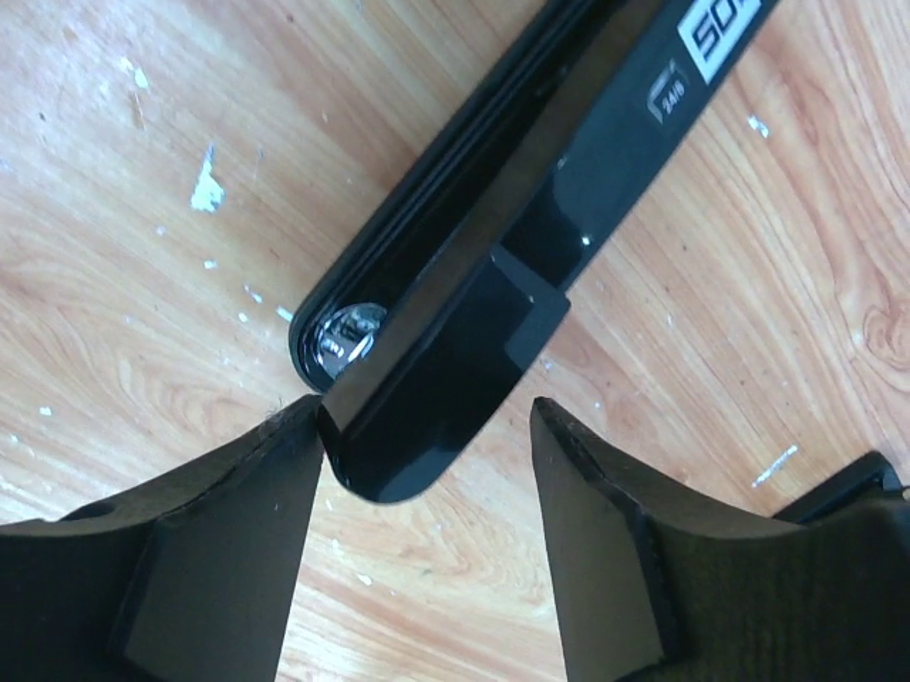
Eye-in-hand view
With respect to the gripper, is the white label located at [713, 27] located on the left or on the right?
right
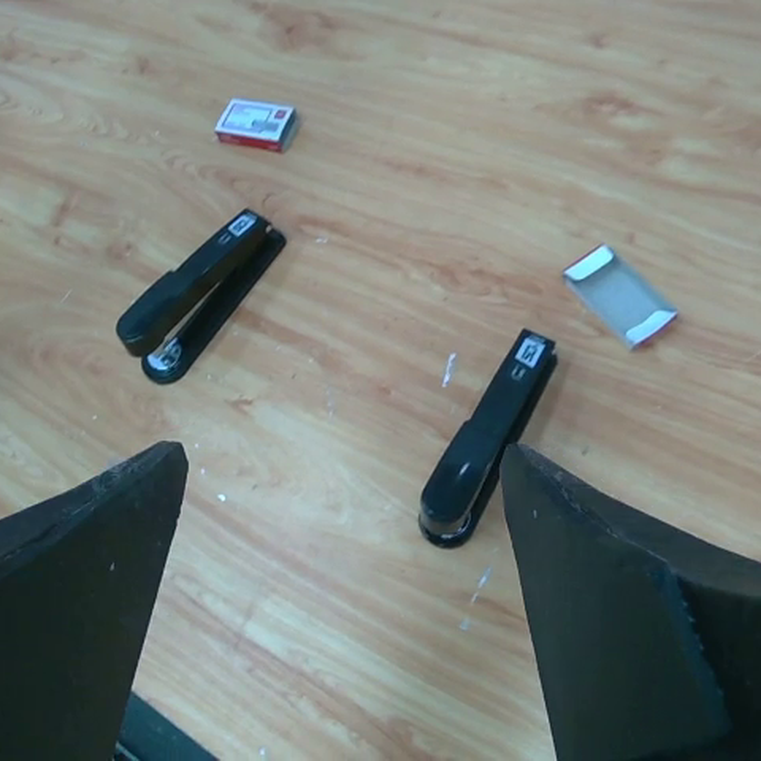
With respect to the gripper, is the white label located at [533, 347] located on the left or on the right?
right
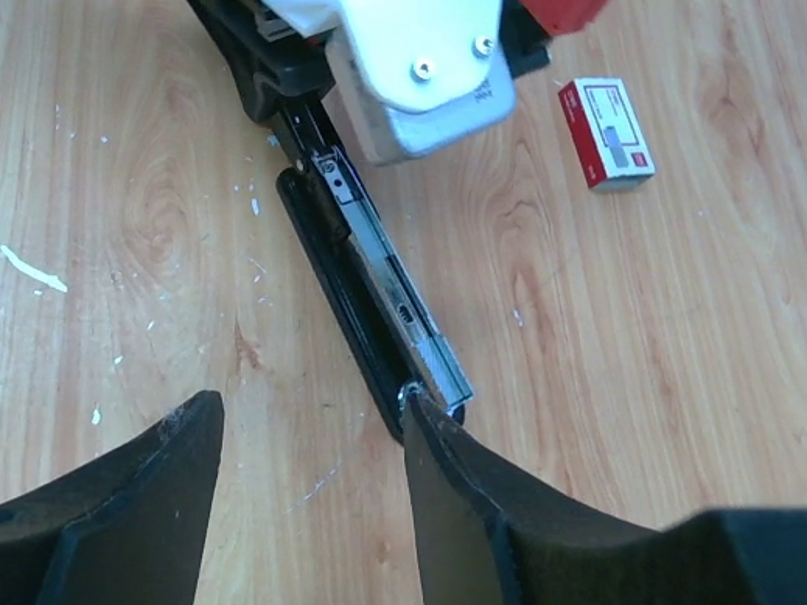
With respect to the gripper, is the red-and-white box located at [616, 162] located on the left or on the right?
right
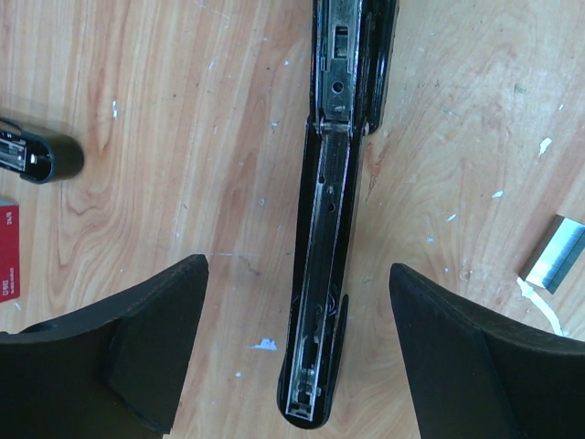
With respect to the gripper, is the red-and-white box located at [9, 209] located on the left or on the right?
left
